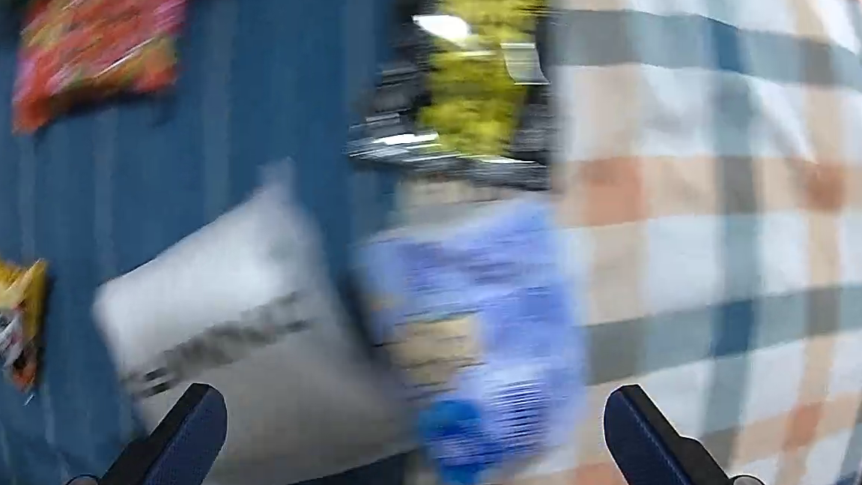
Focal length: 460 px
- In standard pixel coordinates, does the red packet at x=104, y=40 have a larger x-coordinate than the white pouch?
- No
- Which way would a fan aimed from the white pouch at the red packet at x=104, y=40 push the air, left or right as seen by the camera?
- Left
